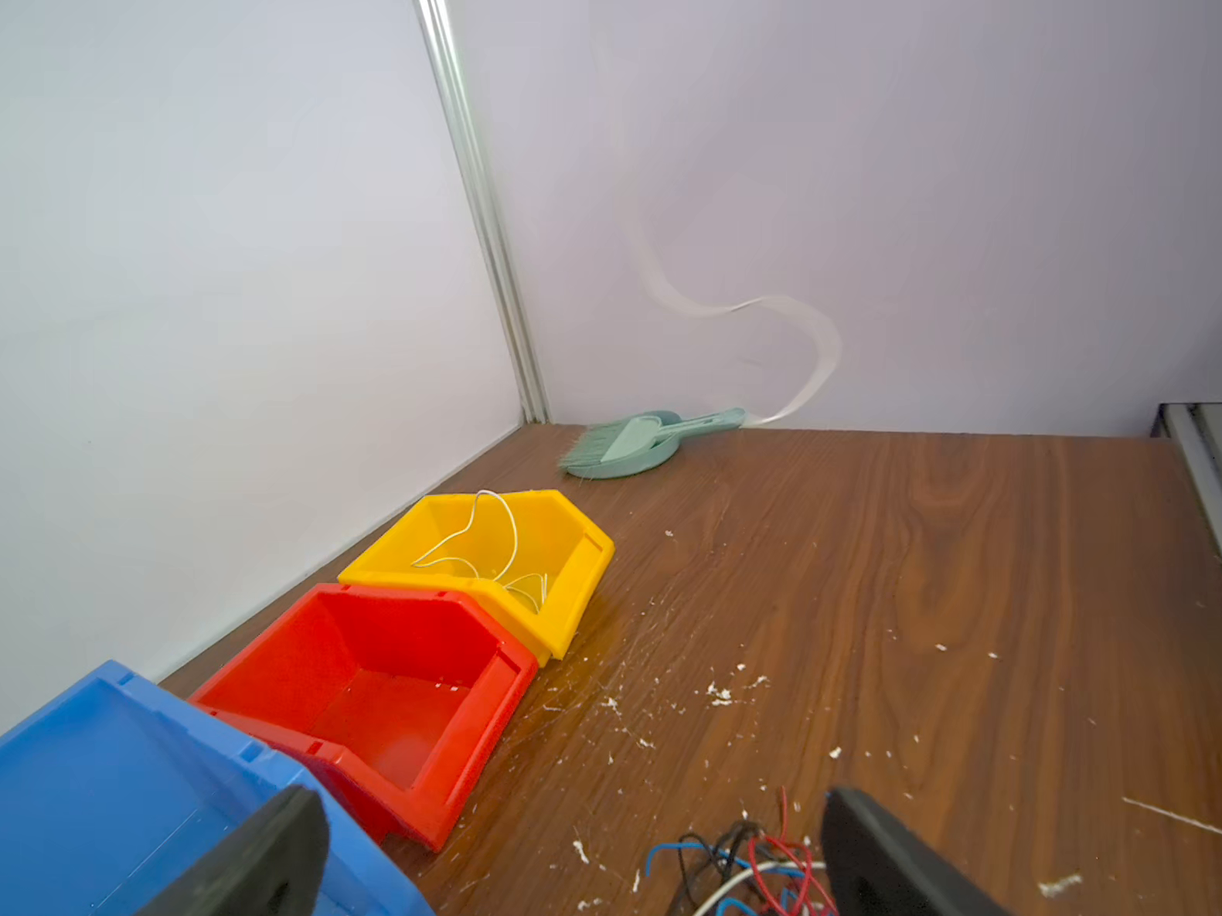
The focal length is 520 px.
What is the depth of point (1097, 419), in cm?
46.0
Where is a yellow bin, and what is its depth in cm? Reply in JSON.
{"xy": [582, 550], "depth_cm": 40.9}
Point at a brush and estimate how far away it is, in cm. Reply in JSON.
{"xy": [623, 447], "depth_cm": 60.2}
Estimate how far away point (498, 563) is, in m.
0.487
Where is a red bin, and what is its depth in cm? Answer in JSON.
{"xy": [381, 682], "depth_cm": 40.8}
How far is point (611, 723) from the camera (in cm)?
32.3
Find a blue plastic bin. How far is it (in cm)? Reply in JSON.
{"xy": [82, 812], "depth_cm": 29.6}
